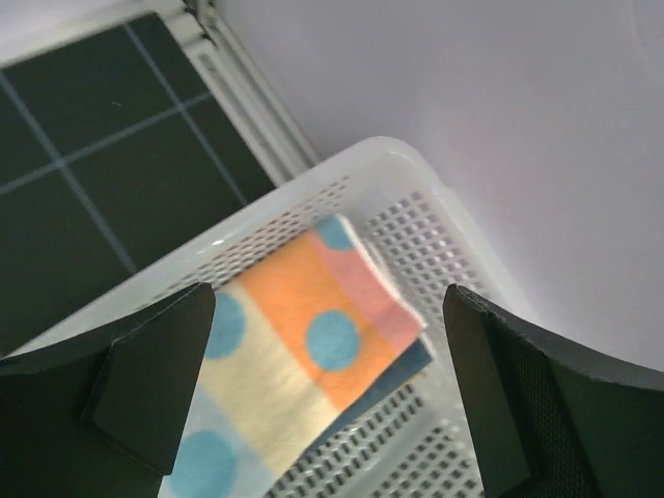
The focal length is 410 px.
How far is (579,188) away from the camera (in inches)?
8.67

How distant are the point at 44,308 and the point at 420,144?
30.0cm

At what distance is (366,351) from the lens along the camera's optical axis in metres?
0.320

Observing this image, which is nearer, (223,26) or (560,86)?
(560,86)

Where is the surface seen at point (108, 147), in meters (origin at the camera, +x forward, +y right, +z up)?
(0.327, -0.183, 0.082)

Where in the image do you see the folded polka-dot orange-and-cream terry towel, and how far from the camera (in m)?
[280,364], 0.299 m

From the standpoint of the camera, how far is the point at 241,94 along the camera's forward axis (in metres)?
0.372

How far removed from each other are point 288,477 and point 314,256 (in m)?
0.172

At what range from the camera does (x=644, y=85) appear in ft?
0.560

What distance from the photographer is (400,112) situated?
29.3cm

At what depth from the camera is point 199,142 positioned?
1.148 ft

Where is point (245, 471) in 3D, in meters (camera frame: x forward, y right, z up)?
(0.275, -0.060, -0.152)

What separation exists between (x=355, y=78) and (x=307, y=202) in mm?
110

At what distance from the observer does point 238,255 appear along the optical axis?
0.268 meters

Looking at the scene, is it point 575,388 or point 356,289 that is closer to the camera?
point 575,388

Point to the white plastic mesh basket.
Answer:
[347,163]

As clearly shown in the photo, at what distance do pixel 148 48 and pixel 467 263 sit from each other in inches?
12.76

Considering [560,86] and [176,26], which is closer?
[560,86]

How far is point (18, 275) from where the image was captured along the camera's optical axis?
0.961 ft
